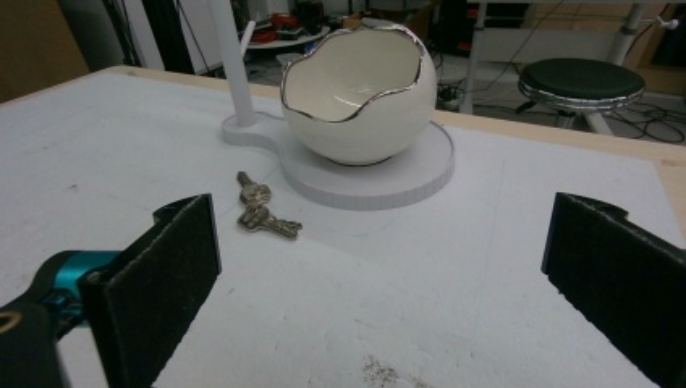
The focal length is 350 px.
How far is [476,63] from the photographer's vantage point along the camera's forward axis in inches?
65.87

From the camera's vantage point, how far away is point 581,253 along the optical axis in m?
0.082

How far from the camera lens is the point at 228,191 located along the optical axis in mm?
312

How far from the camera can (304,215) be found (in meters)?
0.284

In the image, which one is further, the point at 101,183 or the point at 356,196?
the point at 101,183

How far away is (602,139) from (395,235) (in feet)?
0.944

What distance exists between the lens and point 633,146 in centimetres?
35.9

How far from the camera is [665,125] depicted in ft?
5.059

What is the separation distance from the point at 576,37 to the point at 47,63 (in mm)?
2475

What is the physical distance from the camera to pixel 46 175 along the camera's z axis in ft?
1.153

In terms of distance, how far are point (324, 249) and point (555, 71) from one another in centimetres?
101.6

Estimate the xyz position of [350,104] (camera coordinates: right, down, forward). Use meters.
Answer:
(0.009, -0.091, 0.352)

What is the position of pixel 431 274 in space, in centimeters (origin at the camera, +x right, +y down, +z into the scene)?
(5.9, 5.2, 23.2)

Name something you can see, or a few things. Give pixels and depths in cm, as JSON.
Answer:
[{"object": "bowl", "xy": [359, 89], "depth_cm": 34.9}]

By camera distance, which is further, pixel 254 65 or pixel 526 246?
pixel 254 65

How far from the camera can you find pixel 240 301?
0.725 ft

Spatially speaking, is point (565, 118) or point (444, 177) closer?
point (444, 177)

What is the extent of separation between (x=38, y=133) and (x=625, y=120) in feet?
6.671
